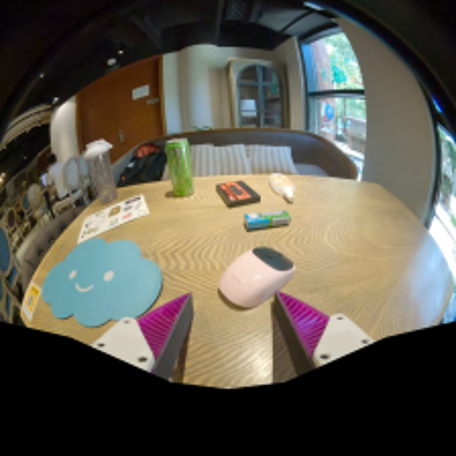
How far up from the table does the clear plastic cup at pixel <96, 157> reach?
19.6 cm
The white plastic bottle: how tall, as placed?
2.3 cm
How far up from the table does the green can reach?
14.4 cm
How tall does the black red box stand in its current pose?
1.6 cm
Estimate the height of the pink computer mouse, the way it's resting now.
3.3 cm
